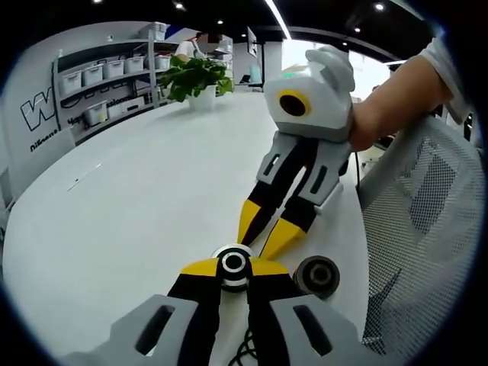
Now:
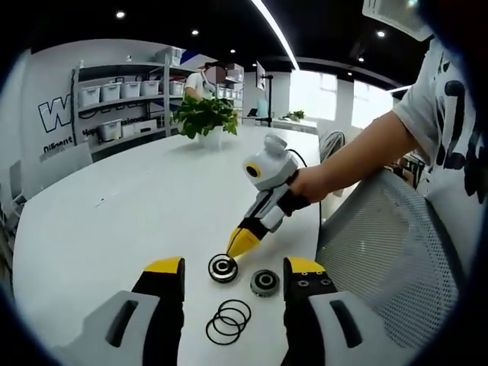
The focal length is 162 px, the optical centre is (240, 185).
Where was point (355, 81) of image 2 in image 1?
[350, 52]
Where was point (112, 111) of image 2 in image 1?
[96, 95]
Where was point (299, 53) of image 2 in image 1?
[291, 23]
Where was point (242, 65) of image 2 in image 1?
[231, 36]
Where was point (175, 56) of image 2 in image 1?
[159, 30]
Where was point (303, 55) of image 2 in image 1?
[296, 24]
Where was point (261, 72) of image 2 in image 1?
[252, 38]
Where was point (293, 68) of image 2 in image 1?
[285, 37]
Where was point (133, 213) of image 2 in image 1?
[109, 190]
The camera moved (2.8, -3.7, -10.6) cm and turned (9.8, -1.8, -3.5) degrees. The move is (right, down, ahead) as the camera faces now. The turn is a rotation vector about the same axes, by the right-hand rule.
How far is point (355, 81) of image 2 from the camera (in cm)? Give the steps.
In image 1: (350, 52)
Lens distortion: too large to triangulate
Depth ≈ 343.4 cm
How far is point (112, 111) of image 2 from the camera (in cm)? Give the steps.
In image 1: (96, 95)
Lens distortion: too large to triangulate
Depth ≈ 175.1 cm
